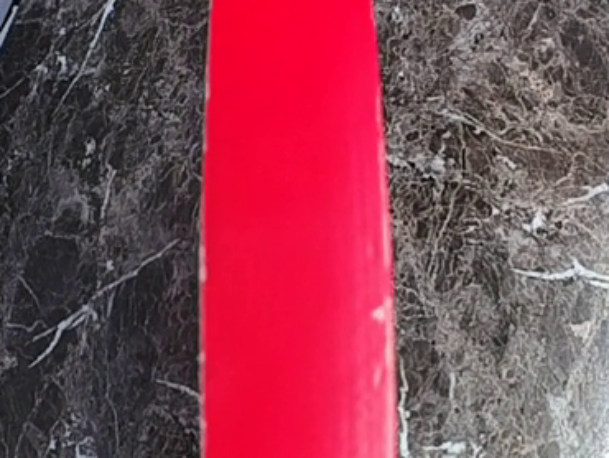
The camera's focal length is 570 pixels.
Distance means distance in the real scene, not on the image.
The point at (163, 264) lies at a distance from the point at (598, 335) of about 317mm.
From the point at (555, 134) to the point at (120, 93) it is 355mm.
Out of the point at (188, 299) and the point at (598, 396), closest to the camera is the point at (598, 396).
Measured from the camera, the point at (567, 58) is 388mm away.
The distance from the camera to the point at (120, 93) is 468mm.
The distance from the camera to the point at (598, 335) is 339mm.
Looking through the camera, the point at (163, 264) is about 419mm away.
